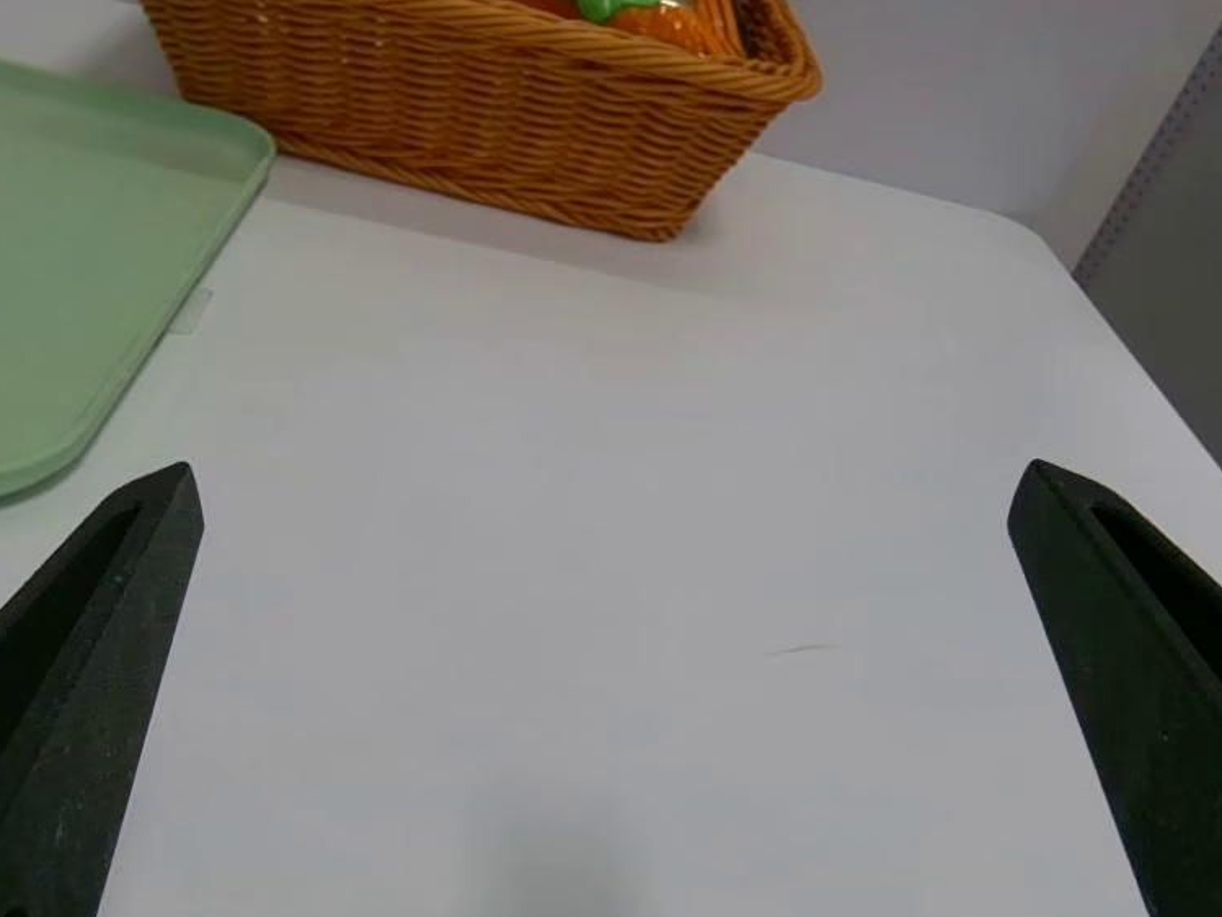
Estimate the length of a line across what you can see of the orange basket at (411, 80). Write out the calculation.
Real span ≈ 24.9 cm
Edges: (176, 76), (780, 112)
Span in pixels = √((780 − 176)² + (112 − 76)²) = 605 px
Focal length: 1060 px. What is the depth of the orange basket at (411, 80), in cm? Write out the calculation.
Depth = focal length × real span ÷ span in pixels = 1060 × 24.9 ÷ 605 = 43.6 cm
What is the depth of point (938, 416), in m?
0.405
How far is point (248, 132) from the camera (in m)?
0.442
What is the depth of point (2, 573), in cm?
24.7
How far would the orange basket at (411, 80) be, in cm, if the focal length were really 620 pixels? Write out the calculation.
Depth = focal length × real span ÷ span in pixels = 620 × 24.9 ÷ 605 = 25.5 cm
